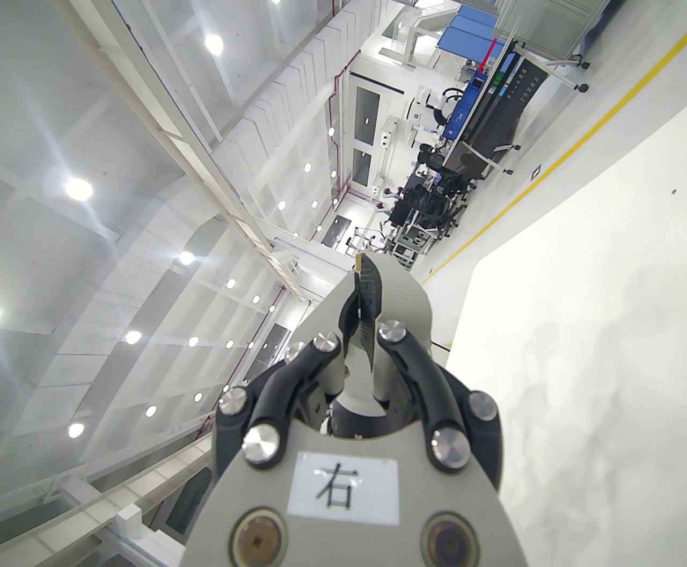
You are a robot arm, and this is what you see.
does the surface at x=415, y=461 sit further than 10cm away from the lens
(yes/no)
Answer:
no
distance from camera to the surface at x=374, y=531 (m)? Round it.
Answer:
0.05m
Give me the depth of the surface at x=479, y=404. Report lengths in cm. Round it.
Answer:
9cm
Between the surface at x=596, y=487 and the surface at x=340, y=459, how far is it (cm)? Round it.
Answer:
28cm
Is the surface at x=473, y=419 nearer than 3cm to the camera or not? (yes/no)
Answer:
no
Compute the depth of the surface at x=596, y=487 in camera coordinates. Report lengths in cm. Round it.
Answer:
19cm
